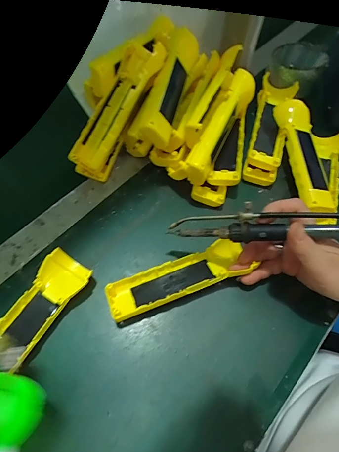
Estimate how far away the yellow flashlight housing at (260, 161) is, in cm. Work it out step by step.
Opposite edges: (269, 72), (243, 180)
Physical size: about 16.1 cm
Size in the image = sqrt((269 - 243)^2 + (180 - 72)^2) = 111 px
Focal length: about 300 px
Depth = focal length * physical size / size in the image = 300 * 16.1 / 111 = 43.5 cm
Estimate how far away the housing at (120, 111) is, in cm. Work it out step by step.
Opposite edges: (157, 41), (90, 178)
Physical size: about 19.2 cm
Size in the image = sqrt((157 - 90)^2 + (178 - 41)^2) = 153 px
Depth = focal length * physical size / size in the image = 300 * 19.2 / 153 = 37.6 cm
